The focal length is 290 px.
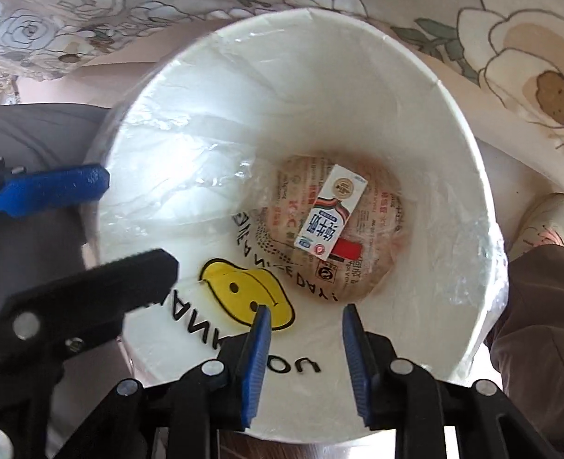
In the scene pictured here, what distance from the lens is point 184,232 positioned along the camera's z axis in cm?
25.2

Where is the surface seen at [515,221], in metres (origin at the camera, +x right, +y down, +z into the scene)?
(0.327, -0.017, 0.304)

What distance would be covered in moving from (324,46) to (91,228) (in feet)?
0.633

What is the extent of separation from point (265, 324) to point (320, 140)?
26.1 cm

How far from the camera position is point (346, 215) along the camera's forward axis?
1.142 ft

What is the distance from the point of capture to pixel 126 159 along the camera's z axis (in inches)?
6.98

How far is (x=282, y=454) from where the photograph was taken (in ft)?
0.685

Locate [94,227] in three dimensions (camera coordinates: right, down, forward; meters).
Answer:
(-0.135, -0.003, 0.174)

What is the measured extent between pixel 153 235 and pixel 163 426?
0.181 meters

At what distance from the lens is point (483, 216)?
97 millimetres

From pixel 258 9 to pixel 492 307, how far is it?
194 millimetres

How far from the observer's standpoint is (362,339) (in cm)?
9.1

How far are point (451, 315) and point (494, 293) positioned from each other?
0.029 m

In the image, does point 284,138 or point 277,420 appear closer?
point 277,420

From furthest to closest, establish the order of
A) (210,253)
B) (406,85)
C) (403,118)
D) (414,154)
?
(210,253) > (414,154) > (403,118) > (406,85)

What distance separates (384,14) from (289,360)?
0.250m

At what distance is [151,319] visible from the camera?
19.8 cm

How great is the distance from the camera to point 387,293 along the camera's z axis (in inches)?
11.01

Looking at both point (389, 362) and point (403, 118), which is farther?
point (403, 118)

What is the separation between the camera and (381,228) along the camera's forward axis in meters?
0.366

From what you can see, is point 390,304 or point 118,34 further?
point 390,304

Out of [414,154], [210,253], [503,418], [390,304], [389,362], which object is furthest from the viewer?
[210,253]

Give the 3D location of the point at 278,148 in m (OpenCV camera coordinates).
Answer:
(-0.004, -0.092, 0.316)
